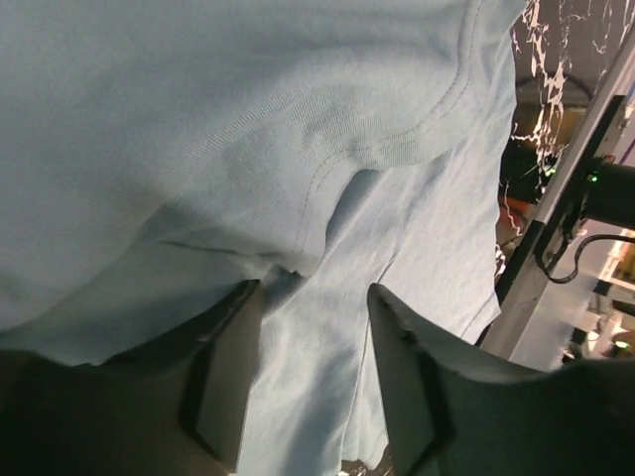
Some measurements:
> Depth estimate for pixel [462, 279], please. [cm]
29
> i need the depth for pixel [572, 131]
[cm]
36
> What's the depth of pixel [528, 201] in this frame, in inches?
14
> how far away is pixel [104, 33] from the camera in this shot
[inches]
4
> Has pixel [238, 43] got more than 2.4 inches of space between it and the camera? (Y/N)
Y
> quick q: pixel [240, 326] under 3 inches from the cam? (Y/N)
N
